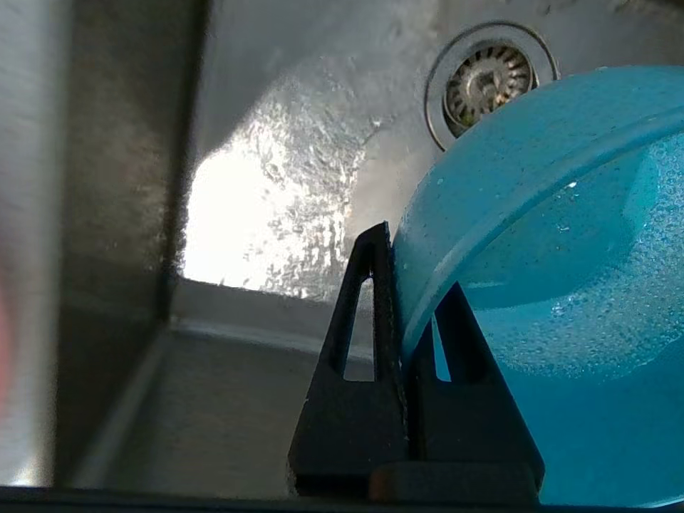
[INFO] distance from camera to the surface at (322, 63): 14 in.
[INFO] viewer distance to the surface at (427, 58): 15 in.
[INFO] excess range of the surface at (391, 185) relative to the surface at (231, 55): 2 in.
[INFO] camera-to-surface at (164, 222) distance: 15 in.
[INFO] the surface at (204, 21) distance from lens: 13 in.
